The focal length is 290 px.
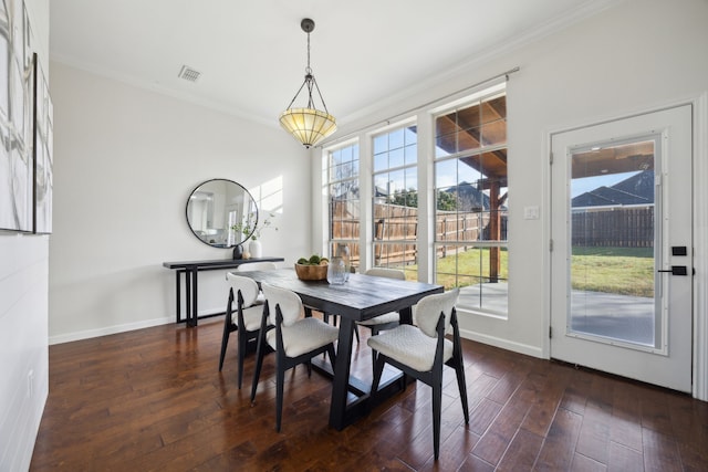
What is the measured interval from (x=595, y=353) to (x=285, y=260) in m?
4.10

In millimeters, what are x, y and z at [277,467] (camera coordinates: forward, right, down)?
(1432, -385, 1159)

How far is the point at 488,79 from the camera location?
3.02m

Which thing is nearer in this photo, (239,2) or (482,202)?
(239,2)

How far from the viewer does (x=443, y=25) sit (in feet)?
8.63

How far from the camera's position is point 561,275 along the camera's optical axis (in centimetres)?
259

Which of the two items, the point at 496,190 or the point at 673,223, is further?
the point at 496,190

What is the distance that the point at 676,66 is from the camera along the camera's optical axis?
2.09 m

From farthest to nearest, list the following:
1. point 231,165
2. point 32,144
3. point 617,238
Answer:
1. point 231,165
2. point 617,238
3. point 32,144

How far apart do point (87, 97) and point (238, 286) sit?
9.83 ft

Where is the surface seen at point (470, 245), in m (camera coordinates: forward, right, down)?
(3.30, 1.35, 0.12)

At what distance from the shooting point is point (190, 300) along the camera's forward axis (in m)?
3.77

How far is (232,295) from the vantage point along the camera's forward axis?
245 centimetres

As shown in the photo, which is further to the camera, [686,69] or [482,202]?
[482,202]

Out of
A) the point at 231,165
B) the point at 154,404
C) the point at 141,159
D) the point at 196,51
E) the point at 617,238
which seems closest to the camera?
the point at 154,404

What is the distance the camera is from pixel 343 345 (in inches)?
68.4

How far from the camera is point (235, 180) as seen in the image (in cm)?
429

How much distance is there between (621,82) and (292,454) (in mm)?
3528

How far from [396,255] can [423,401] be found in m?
2.31

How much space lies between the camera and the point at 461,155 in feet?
11.0

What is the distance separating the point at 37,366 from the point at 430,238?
351 centimetres

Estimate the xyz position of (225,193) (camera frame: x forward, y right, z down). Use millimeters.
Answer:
(4168, -1881, -614)

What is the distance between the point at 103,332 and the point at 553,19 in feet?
18.2
